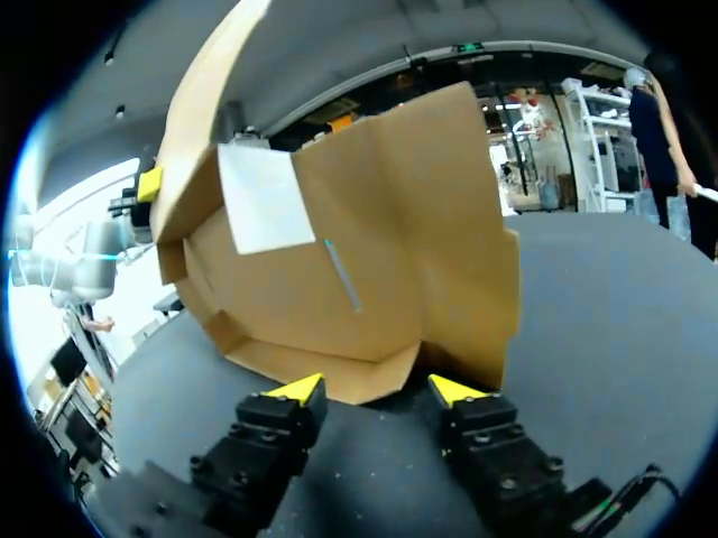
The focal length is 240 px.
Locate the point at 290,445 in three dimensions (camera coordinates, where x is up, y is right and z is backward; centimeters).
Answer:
(-5.2, -2.8, -6.2)

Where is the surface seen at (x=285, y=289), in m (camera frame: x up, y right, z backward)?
(-0.001, -0.063, -0.156)

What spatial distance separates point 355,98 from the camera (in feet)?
8.949

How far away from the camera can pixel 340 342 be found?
164 mm

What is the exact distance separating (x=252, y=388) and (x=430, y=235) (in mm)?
179

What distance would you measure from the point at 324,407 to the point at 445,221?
0.102 metres

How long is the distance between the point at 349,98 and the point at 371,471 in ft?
13.056

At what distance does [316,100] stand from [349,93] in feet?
1.623

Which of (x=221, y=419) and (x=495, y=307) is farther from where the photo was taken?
(x=221, y=419)

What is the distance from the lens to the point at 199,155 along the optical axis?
0.064m

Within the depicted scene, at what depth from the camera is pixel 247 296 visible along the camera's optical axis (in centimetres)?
18.7

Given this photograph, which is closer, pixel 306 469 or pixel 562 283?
pixel 306 469

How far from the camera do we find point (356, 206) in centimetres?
9.6

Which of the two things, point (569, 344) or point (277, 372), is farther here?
point (277, 372)

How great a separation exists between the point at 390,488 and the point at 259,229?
0.384 feet

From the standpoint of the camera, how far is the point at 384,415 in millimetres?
116

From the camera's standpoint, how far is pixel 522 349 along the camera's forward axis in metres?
0.125

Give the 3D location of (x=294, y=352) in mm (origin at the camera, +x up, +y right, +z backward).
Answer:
(-59, -73, -199)

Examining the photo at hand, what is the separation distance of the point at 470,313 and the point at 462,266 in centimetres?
2.2

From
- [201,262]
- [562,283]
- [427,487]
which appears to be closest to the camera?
[427,487]

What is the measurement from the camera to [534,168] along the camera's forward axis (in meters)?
2.985

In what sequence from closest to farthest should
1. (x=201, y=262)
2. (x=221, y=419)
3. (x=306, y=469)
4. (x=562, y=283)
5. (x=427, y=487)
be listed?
(x=427, y=487)
(x=306, y=469)
(x=221, y=419)
(x=562, y=283)
(x=201, y=262)

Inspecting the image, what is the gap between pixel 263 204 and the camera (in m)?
0.076
